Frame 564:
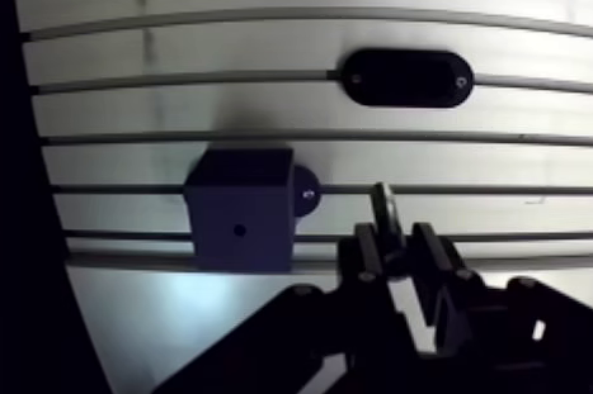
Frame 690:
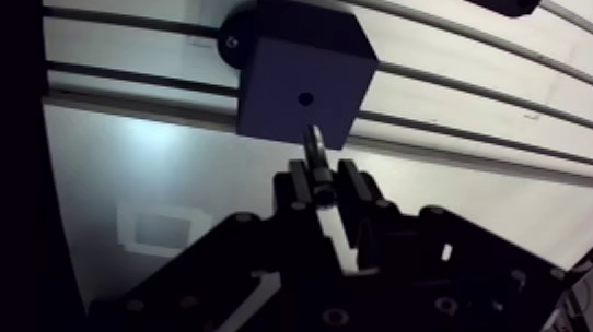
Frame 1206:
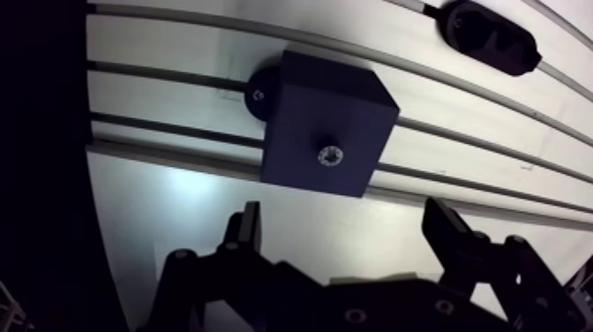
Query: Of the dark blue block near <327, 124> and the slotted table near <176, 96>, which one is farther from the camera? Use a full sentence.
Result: Seen from the camera, of the slotted table near <176, 96> and the dark blue block near <327, 124> the further one is the slotted table.
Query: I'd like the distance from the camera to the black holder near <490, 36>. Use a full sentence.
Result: Seen from the camera, the black holder near <490, 36> lies at a depth of 7.8 inches.
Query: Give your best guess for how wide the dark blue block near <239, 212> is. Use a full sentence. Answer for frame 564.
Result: Measured across, the dark blue block near <239, 212> comes to 3.0 inches.
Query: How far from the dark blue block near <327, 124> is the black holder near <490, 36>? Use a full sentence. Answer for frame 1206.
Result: The vector from the black holder near <490, 36> to the dark blue block near <327, 124> has a length of 5.5 inches.
